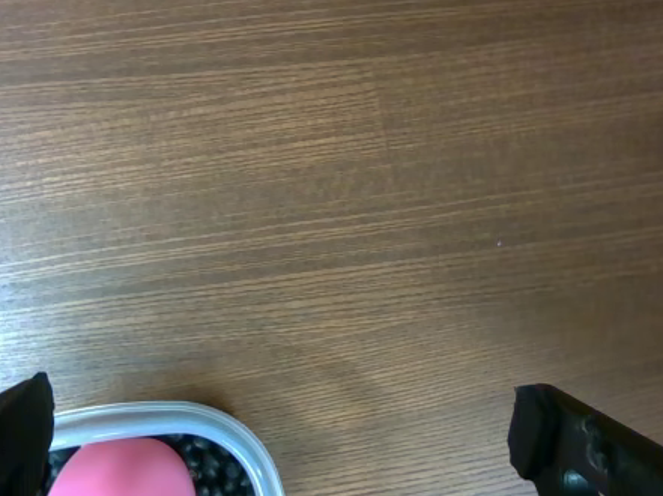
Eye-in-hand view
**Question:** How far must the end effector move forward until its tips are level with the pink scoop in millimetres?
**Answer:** 70 millimeters

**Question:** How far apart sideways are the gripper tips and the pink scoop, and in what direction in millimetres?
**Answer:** Left by 69 millimeters

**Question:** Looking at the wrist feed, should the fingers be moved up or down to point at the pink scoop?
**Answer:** Down

